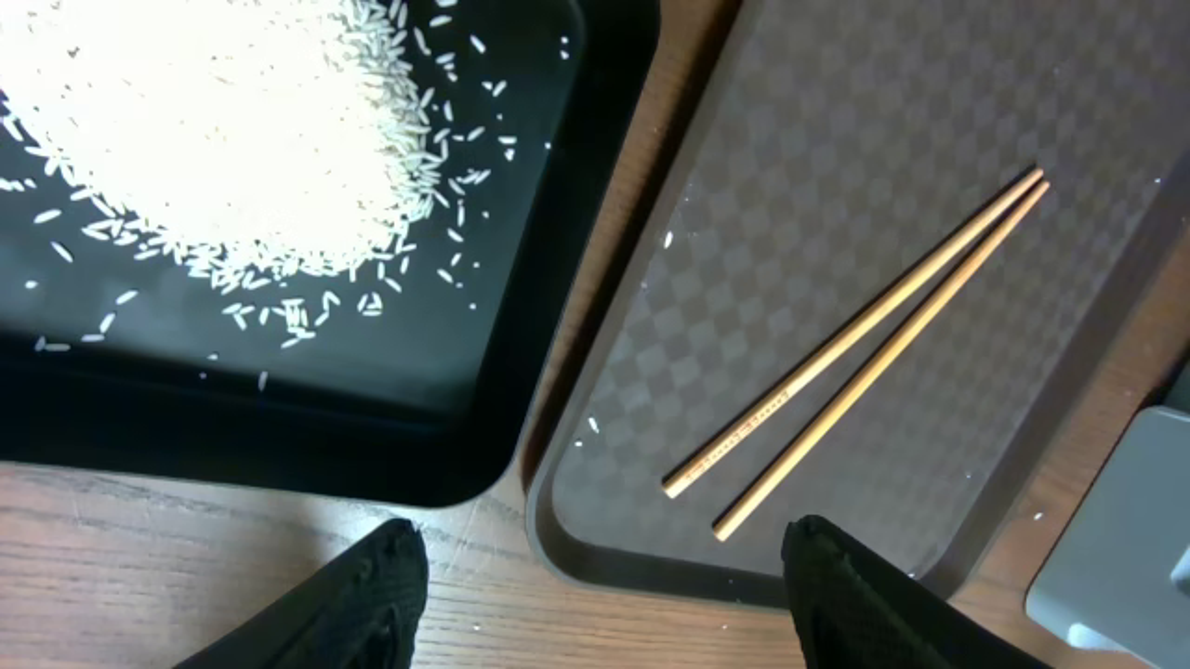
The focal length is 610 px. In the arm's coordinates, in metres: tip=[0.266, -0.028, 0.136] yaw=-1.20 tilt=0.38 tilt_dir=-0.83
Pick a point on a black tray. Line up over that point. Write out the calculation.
Black tray: at (382, 420)
Where the gripper would land: (461, 306)
Offset right in the picture ~ -0.033 m
Offset up in the picture ~ -0.043 m
Picture right, in the arm's axes = (cos(yaw), sin(yaw)) = (cos(-1.20), sin(-1.20)) = (0.362, -0.932)
Picture up, in the arm's axes = (-sin(yaw), cos(yaw)) = (0.932, 0.362)
Move = offset right * picture right + offset up * picture up = -0.033 * (0.362, -0.932) + (-0.043) * (0.932, 0.362) = (-0.052, 0.015) m
Goal = tip + move = (0.266, -0.028) + (-0.052, 0.015) = (0.214, -0.013) m
Distance to move = sqrt((-0.052)**2 + 0.015**2) = 0.054 m
Already lined up (within 0.02 m)? 0.054 >= 0.02, so no
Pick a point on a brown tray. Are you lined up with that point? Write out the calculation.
Brown tray: at (885, 104)
Where the gripper would land: (461, 306)
Offset right in the picture ~ 0.183 m
Offset up in the picture ~ 0.075 m
Picture right, in the arm's axes = (cos(yaw), sin(yaw)) = (cos(-1.20), sin(-1.20)) = (0.362, -0.932)
Picture up, in the arm's axes = (-sin(yaw), cos(yaw)) = (0.932, 0.362)
Move = offset right * picture right + offset up * picture up = 0.183 * (0.362, -0.932) + 0.075 * (0.932, 0.362) = (0.136, -0.143) m
Goal = tip + move = (0.266, -0.028) + (0.136, -0.143) = (0.402, -0.171) m
Distance to move = sqrt(0.136**2 + (-0.143)**2) = 0.197 m
Lined up (within 0.02 m)? 0.197 >= 0.02, so no
